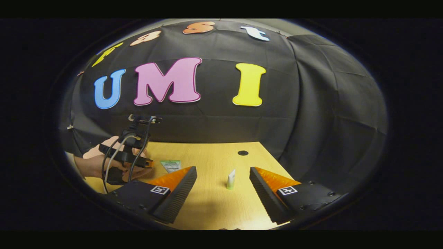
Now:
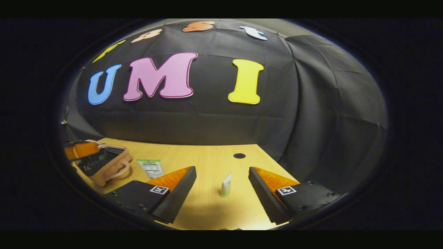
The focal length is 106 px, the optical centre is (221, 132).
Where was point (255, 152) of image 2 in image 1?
[257, 150]
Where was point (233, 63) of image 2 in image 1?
[237, 68]
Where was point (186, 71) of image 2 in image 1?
[192, 77]
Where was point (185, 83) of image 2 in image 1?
[192, 88]
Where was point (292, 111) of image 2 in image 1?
[293, 111]
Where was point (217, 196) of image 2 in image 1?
[223, 190]
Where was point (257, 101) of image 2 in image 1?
[259, 104]
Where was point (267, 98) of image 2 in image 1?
[268, 100]
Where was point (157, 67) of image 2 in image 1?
[164, 73]
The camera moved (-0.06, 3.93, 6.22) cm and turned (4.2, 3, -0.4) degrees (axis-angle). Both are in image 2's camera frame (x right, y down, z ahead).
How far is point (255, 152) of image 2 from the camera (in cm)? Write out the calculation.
Same point in image 1: (257, 150)
Lens distortion: small
With the camera's turn undone = (257, 150) rotated by (-4.2, -3, 0.4) degrees = (251, 158)
Shift in y = 158 − 152 = 6 px, too small to triangulate
Estimated depth ≈ 51.7 cm
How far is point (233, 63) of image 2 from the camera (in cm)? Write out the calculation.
Same point in image 1: (237, 68)
Lens distortion: too large to triangulate
Estimated depth ≈ 37.5 cm
